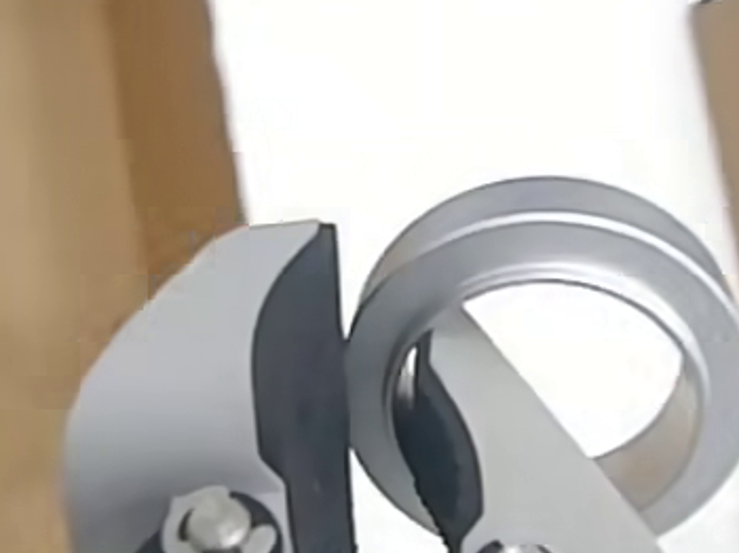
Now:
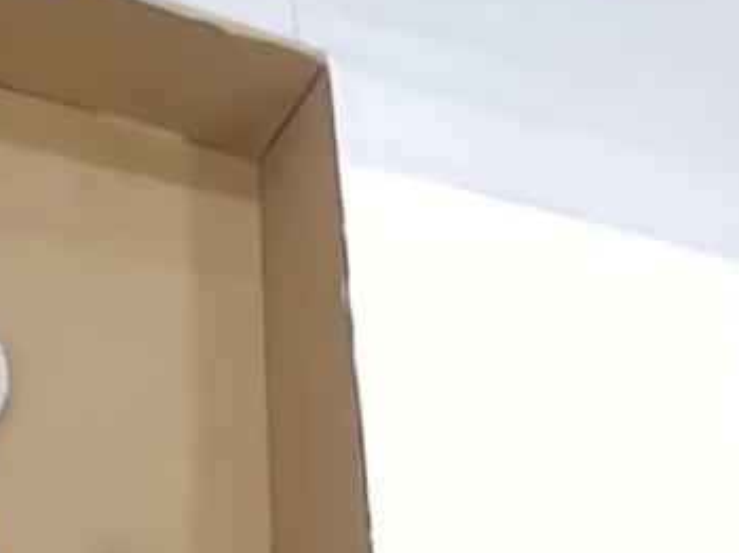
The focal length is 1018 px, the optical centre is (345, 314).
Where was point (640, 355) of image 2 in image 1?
[547, 88]
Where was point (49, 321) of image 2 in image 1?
out of view
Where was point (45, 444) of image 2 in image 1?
out of view
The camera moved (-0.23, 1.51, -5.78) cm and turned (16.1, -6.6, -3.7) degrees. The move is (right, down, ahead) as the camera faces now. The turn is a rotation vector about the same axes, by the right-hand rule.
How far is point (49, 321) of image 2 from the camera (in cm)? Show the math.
Match in image 1: out of view, so can't triangulate
Depth ~ 37.7 cm
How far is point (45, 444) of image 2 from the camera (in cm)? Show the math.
Match in image 1: out of view, so can't triangulate
Depth ~ 35.4 cm
